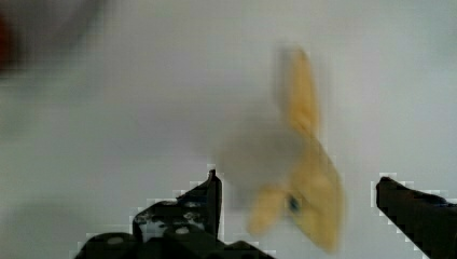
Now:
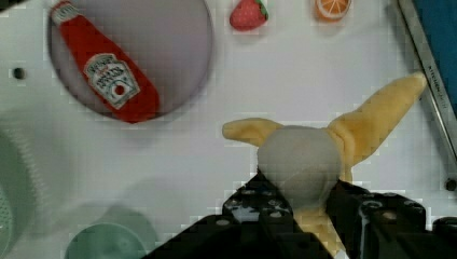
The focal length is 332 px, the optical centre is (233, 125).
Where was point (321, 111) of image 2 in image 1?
out of view
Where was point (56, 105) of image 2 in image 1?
out of view
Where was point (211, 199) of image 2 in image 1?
out of view
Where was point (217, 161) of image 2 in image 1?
out of view
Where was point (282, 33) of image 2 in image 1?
out of view
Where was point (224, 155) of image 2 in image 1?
out of view
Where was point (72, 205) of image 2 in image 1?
out of view
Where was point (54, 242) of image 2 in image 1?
out of view
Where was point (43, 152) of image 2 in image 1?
out of view
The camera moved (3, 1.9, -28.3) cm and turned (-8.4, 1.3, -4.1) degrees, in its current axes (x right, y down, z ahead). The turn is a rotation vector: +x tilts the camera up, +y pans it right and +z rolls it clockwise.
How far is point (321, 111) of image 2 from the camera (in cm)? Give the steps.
In image 1: out of view, so can't triangulate
Depth ≈ 50.1 cm
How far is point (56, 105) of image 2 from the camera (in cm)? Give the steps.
In image 1: out of view, so can't triangulate
Depth ≈ 50.1 cm
